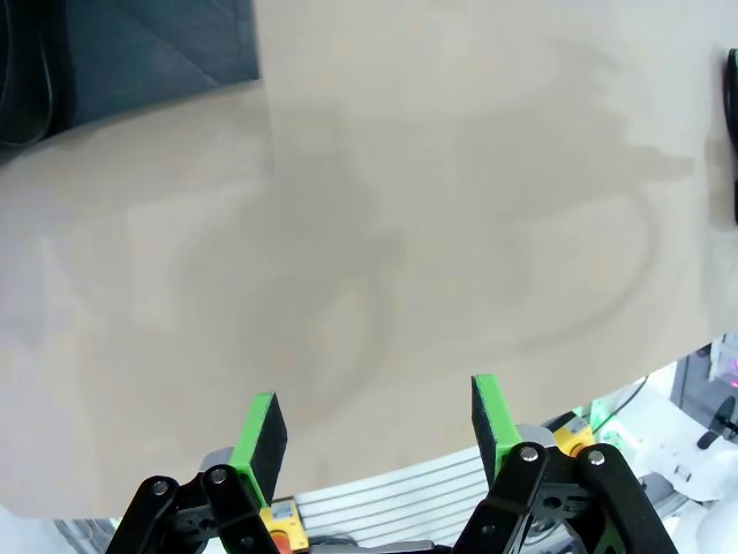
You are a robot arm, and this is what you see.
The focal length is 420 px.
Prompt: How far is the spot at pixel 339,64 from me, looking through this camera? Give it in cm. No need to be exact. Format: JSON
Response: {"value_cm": 30}

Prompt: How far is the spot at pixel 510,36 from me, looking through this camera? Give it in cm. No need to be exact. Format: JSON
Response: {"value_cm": 32}

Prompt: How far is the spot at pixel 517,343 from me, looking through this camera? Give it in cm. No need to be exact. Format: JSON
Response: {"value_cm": 41}

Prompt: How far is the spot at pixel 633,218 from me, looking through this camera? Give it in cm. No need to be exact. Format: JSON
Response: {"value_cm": 40}

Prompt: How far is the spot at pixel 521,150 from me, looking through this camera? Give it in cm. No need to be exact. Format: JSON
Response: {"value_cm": 35}

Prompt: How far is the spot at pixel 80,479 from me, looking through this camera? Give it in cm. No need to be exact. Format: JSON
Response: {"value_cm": 34}

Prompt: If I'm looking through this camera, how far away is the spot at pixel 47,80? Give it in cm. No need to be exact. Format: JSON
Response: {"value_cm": 19}

